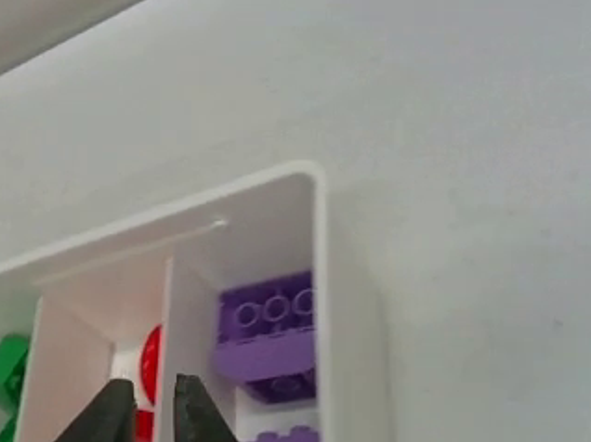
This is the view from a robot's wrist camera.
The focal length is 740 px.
<question>Which one's nearer, point x=184, y=71 or point x=394, y=426? Reply in plain English.</question>
<answer>Point x=394, y=426 is the nearer one.</answer>
<question>Kindly provide the distance between point x=199, y=38 and point x=394, y=426. Reply in plain English.</question>
<answer>Best guess: 332 mm.</answer>
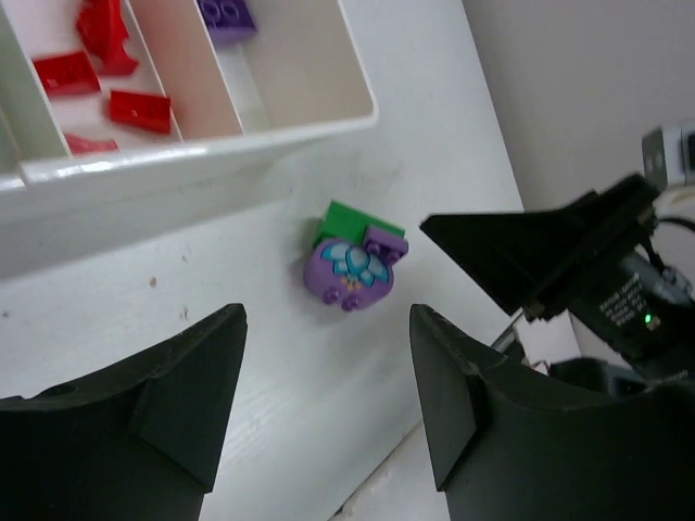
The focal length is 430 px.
<question>Which one's nearer, point x=545, y=392 or point x=391, y=390? Reply in plain English.</question>
<answer>Point x=545, y=392 is the nearer one.</answer>
<question>Kindly provide the distance between point x=98, y=186 and point x=391, y=390. Reply in plain English.</question>
<answer>Best guess: 285 mm.</answer>
